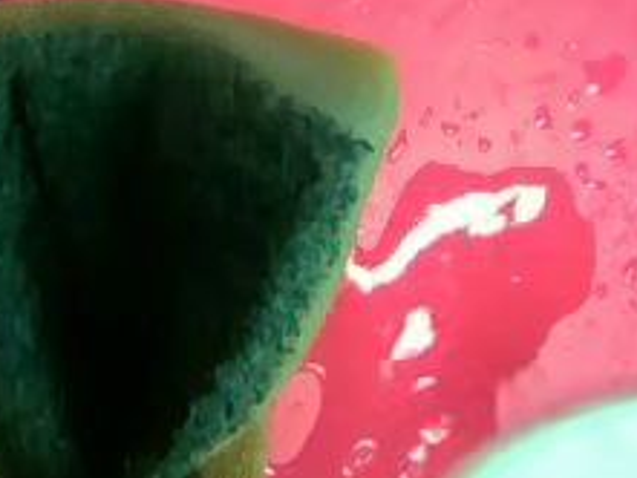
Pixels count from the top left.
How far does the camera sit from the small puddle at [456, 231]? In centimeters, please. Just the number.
27.4
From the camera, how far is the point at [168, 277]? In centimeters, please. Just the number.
6.9
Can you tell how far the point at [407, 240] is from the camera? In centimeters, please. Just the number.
26.6
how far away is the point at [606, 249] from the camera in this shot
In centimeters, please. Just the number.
30.6
